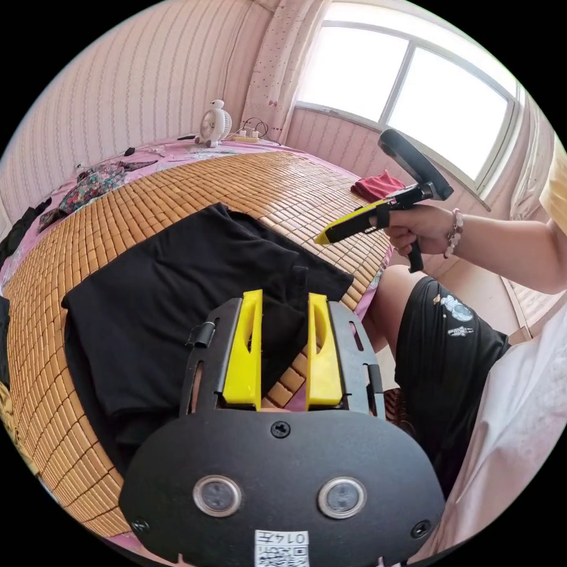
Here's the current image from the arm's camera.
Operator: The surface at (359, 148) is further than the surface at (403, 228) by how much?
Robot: approximately 99.2 cm
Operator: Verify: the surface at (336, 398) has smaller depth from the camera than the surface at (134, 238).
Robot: yes
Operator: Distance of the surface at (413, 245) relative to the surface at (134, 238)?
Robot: approximately 51.8 cm
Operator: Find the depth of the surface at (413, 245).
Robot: approximately 21.1 cm
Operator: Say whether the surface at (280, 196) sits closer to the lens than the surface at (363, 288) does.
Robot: no
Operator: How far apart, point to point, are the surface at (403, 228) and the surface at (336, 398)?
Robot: approximately 23.3 cm
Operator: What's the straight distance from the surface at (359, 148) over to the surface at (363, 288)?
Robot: approximately 156.5 cm
